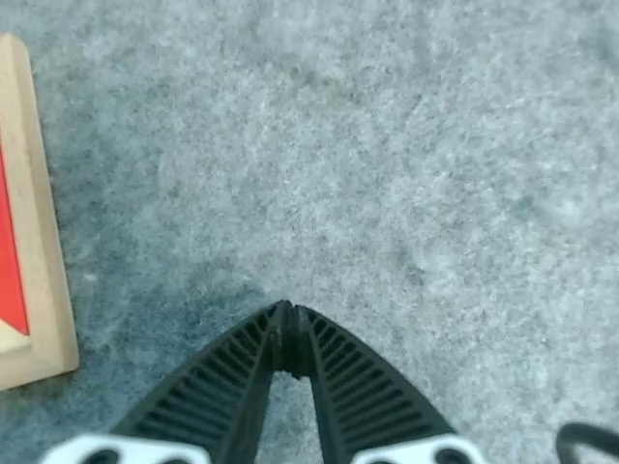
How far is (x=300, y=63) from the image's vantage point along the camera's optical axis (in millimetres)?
149

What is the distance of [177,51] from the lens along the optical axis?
155 millimetres

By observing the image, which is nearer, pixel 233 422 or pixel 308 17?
pixel 233 422

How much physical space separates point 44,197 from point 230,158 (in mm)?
64

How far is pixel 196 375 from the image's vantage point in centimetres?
9.7

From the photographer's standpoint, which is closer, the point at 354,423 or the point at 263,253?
the point at 354,423

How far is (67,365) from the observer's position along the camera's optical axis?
13.6 cm

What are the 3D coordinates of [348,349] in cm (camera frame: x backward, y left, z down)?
(-10.6, -0.7, 2.8)

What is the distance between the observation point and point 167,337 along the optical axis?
5.51 inches

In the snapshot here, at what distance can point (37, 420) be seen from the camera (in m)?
0.140

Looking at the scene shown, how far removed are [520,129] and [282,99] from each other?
3.05 inches

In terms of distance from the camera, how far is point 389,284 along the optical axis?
0.443 feet

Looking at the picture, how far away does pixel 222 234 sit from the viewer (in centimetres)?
14.3

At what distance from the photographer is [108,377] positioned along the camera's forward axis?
14.0cm

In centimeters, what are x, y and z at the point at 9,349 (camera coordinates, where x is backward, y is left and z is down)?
(-13.8, 9.9, 3.7)

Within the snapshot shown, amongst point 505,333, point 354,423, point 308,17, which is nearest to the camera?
point 354,423

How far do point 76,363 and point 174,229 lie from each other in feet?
0.172

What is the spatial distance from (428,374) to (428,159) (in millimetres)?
66

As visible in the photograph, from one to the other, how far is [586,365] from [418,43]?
11.2 centimetres

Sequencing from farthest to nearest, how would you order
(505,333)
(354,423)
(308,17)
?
(308,17) → (505,333) → (354,423)

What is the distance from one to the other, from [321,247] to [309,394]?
4.5cm

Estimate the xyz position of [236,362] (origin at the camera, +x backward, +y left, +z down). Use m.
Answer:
(-0.101, 0.020, 0.030)
